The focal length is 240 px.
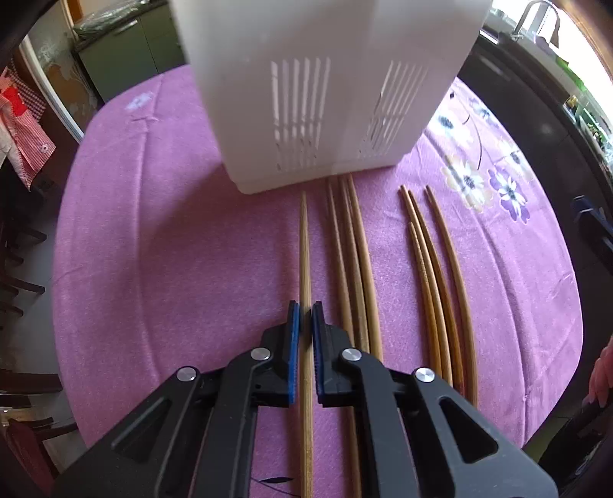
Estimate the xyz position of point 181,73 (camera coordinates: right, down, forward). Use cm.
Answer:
(-16.5, -24.0, 21.7)

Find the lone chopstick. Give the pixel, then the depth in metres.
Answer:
(305, 245), 0.143 metres

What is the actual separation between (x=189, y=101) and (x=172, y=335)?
0.227 metres

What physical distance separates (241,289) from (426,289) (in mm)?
116

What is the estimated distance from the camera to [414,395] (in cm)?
5.8

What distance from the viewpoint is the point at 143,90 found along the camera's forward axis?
20.8 centimetres

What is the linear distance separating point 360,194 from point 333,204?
2.3 cm

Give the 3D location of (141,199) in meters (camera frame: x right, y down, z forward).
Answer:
(-0.128, -0.041, 0.151)

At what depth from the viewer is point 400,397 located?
0.063 metres

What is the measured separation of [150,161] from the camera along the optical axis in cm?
16.3

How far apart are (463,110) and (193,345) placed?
0.380 metres

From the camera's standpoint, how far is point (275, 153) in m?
0.121

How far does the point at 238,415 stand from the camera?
0.050 meters

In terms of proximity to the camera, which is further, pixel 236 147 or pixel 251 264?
pixel 251 264

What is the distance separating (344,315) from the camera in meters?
0.131

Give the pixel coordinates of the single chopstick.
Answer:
(305,268)

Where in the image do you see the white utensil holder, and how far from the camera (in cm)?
(326,95), 9.0 cm

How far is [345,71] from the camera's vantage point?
0.077 m

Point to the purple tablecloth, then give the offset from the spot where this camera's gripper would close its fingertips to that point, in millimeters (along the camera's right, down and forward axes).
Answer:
(172,249), offset (-87, -36, 9)

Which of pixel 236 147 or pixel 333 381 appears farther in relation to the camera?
pixel 236 147

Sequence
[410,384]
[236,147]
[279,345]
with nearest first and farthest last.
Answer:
[410,384] → [279,345] → [236,147]
